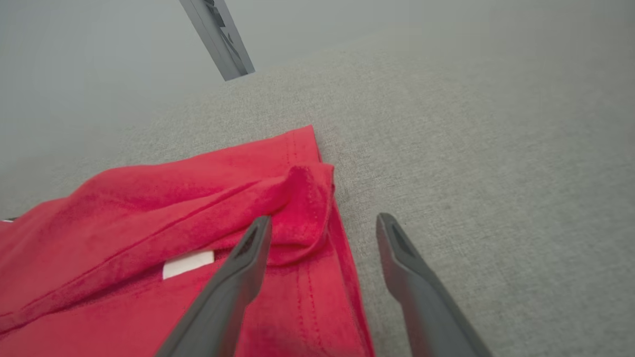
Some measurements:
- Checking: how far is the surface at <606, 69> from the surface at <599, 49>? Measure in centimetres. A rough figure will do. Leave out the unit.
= 3
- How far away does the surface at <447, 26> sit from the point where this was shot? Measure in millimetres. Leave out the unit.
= 246
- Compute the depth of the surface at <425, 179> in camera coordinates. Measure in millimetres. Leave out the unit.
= 133
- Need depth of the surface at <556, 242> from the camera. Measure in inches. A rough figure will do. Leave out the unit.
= 4
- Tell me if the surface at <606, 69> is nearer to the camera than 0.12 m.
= Nope.
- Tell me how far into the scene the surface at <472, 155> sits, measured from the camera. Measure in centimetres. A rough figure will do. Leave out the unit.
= 14
